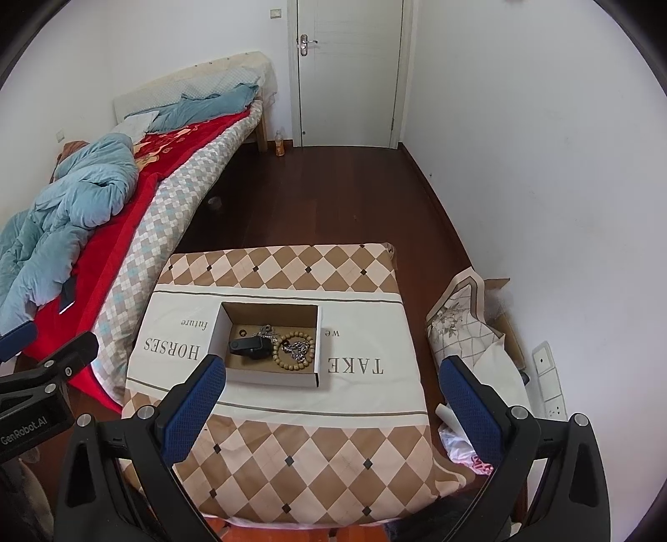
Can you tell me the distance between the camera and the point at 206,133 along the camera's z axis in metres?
1.119

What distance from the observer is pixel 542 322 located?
60.3 cm

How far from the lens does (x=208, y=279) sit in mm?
542

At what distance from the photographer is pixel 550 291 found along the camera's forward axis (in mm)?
574

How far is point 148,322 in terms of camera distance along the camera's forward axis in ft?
1.523

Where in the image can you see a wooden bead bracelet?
(278, 359)

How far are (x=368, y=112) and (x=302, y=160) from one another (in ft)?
2.360

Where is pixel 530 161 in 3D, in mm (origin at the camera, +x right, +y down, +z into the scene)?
(673, -415, 602)

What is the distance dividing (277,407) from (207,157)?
107.0 cm

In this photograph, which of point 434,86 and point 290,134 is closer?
point 434,86

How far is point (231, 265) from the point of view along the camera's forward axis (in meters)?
0.567

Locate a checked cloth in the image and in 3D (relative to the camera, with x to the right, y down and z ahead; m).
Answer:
(325, 450), at (-0.009, 0.258, 0.336)

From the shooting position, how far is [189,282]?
0.535 m

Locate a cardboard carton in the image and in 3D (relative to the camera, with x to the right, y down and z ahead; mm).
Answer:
(511,340), at (623, 195, 715)

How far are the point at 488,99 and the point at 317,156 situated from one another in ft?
4.764

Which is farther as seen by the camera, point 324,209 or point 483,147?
point 324,209

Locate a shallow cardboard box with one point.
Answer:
(315, 332)

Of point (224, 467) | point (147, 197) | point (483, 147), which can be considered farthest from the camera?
point (483, 147)

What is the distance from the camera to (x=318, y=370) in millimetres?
351

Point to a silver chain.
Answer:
(296,349)

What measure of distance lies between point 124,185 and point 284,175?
1242mm

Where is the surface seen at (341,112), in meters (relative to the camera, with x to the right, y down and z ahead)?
(0.084, -1.425, 1.798)
